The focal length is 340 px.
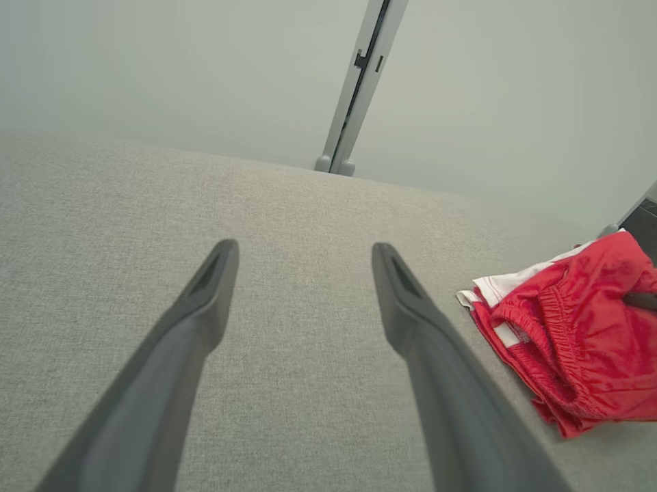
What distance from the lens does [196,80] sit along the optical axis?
69.6 centimetres

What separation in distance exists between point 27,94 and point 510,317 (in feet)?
3.193

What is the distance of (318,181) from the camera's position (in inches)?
19.24

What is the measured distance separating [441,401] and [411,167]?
942mm

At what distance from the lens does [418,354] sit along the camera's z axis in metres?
0.076

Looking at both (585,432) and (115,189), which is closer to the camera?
(585,432)

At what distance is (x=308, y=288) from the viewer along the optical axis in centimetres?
30.5

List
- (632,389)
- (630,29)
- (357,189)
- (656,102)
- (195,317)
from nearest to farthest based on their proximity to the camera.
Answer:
(195,317)
(632,389)
(357,189)
(630,29)
(656,102)

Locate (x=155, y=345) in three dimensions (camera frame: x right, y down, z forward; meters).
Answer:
(-0.036, 0.021, 0.066)

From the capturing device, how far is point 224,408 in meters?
0.213

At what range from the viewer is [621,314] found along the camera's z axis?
1.020 feet

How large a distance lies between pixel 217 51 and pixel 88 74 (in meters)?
0.283

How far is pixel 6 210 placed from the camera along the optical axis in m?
0.268

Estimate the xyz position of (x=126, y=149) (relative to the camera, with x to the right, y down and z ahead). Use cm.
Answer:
(-26.5, -12.8, 40.8)

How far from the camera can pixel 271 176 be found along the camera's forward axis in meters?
0.454

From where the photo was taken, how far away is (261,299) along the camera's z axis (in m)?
0.280

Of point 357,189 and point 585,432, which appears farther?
point 357,189

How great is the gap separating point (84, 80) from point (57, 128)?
13.9cm

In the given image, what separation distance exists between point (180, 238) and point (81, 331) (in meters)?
0.116

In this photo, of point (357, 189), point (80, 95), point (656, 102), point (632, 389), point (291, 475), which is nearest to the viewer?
point (291, 475)

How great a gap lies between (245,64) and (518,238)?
0.628 m

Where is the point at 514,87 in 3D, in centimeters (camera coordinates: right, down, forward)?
(45.9, -39.4, 84.2)

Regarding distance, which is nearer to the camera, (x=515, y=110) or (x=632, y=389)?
(x=632, y=389)
